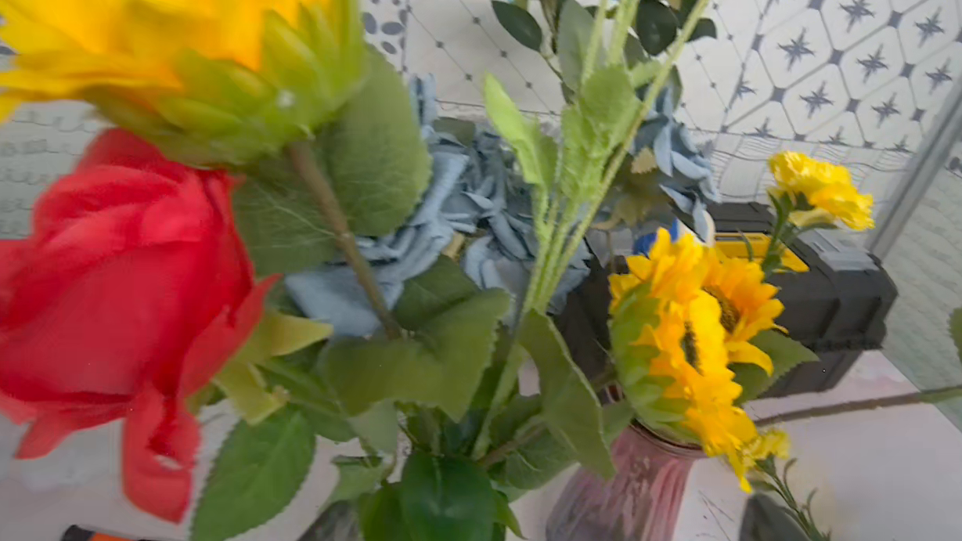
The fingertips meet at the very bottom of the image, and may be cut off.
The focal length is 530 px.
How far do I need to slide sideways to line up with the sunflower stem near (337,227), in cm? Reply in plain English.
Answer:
In the left-right direction, the sunflower stem near (337,227) is displaced from the claw by 6.6 centimeters left.
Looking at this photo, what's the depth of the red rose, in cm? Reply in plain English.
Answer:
Seen from the camera, the red rose lies at a depth of 11.0 centimeters.
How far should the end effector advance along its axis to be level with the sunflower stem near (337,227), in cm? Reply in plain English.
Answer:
To be level with the sunflower stem near (337,227), the gripper must still advance 8.5 centimeters.
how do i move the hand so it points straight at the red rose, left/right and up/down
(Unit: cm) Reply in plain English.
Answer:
The gripper is lined up with the red rose once it moves 9.4 centimeters left and 2.3 centimeters up.
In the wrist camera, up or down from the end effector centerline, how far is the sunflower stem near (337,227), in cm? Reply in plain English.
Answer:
The up/down move of the end effector in its own frame that lines it up with the sunflower stem near (337,227) is 1.4 centimeters up.
